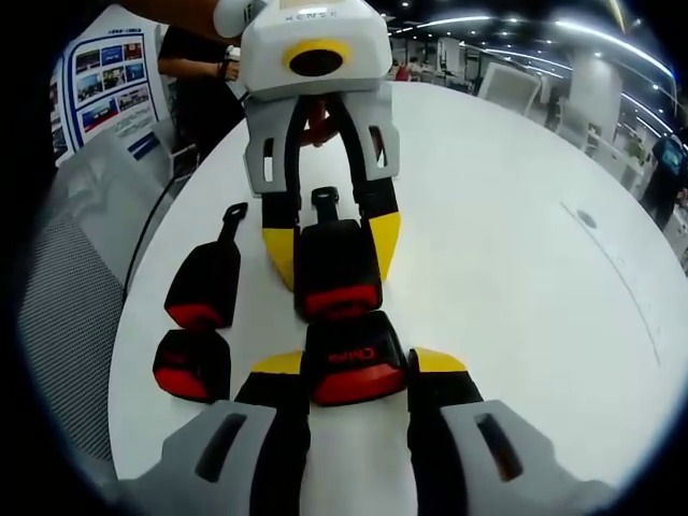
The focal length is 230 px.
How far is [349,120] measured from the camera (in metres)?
0.126

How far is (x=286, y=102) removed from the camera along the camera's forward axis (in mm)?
111

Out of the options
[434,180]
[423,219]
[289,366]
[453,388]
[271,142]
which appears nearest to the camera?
[453,388]

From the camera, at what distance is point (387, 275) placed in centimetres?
16.7

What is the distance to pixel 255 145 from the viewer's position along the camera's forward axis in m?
0.121

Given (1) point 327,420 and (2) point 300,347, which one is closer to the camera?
(1) point 327,420

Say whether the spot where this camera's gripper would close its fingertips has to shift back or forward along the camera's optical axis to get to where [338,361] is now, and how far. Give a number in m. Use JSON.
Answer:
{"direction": "back", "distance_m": 0.023}

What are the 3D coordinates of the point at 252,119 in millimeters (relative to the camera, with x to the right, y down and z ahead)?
(-61, -82, 113)

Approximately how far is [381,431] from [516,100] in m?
1.601

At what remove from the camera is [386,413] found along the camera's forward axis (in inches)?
4.01

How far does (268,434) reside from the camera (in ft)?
0.147

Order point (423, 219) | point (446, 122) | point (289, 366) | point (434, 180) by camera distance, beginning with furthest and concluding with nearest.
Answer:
1. point (446, 122)
2. point (434, 180)
3. point (423, 219)
4. point (289, 366)

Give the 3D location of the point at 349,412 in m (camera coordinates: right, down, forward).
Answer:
(-0.001, 0.089, 0.104)

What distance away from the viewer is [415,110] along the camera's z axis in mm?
552

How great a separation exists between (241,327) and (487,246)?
0.213 meters

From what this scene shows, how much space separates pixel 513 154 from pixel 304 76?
0.443m

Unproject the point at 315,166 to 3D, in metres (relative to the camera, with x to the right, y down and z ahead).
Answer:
(-0.051, -0.122, 0.302)

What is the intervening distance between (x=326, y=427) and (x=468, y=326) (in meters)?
0.110

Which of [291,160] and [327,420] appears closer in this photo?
[327,420]

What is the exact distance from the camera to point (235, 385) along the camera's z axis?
0.113m

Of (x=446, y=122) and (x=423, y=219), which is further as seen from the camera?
(x=446, y=122)

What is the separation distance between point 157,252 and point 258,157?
21.0cm

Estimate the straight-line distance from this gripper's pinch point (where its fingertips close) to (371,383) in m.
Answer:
0.029

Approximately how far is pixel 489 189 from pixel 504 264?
5.05 inches

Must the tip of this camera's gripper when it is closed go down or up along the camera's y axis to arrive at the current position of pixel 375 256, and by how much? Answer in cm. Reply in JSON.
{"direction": "up", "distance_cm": 5.9}

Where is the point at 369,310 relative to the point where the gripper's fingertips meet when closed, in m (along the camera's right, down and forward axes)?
(0.007, -0.026, 0.012)

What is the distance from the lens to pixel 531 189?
24.8 cm
